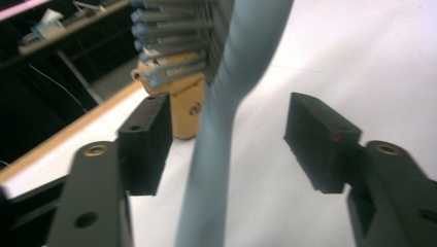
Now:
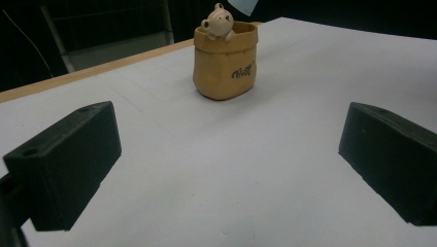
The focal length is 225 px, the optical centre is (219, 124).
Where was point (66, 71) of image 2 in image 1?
[95, 103]
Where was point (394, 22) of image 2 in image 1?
out of view
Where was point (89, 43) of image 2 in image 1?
[107, 70]
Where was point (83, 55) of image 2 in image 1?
[105, 82]
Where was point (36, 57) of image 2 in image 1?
[67, 97]
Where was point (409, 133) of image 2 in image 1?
on the gripper
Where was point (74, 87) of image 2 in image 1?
[64, 150]
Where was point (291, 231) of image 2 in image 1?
out of view
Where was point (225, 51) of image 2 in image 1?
[172, 93]
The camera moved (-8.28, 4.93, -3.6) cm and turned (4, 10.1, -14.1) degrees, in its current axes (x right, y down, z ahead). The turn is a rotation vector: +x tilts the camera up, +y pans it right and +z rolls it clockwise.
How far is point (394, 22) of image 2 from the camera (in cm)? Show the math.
In image 1: out of view, so can't triangulate
Depth by eye ≈ 58.1 cm
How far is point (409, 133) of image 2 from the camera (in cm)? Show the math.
In image 1: it moves with the camera, so can't triangulate
Depth by eye ≈ 6.3 cm
